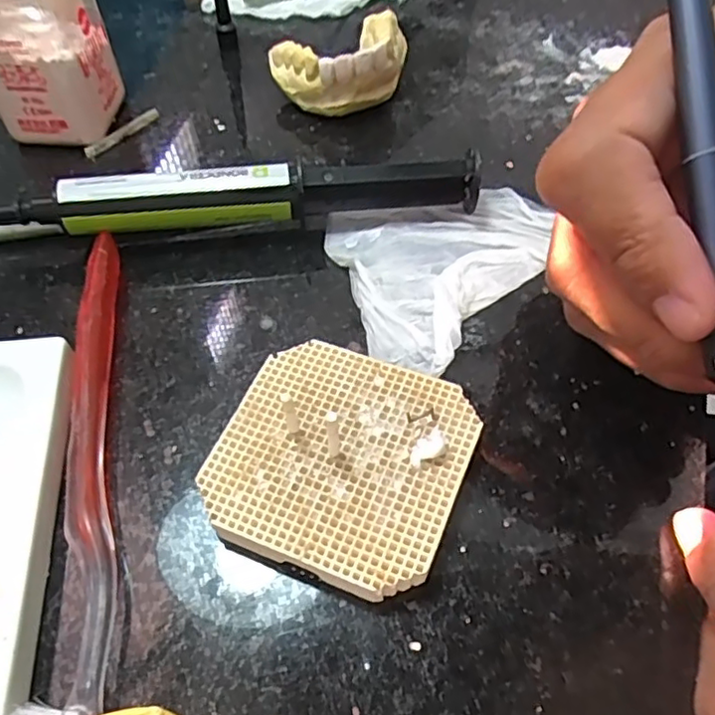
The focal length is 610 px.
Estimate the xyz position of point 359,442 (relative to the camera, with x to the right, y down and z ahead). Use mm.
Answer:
(0, 24, 166)

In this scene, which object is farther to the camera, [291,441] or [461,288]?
[461,288]

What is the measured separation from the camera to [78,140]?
25.8 centimetres

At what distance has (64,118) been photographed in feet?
0.822

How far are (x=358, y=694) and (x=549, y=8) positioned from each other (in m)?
0.317

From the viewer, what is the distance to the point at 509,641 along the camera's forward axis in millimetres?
142

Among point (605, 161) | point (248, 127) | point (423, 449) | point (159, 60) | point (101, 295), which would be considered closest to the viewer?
point (605, 161)

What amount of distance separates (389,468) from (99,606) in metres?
0.083

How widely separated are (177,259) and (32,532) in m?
0.110

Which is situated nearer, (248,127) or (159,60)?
(248,127)

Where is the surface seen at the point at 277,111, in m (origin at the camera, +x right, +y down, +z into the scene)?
(-0.034, -0.098, 0.278)

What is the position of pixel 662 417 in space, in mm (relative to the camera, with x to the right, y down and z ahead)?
(89, 19, 184)

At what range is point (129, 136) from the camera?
26.7 cm

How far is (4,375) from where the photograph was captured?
0.179 metres

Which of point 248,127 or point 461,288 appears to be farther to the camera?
point 248,127

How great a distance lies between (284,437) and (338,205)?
93 mm

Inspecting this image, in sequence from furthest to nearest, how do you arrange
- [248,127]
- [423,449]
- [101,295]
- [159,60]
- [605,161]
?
[159,60]
[248,127]
[101,295]
[423,449]
[605,161]

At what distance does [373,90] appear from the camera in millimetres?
265

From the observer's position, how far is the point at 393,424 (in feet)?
0.557

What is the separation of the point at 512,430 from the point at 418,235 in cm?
8.4

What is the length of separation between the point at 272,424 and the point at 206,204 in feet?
0.285

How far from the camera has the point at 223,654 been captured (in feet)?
0.454

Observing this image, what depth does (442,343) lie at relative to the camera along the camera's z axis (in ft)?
0.634
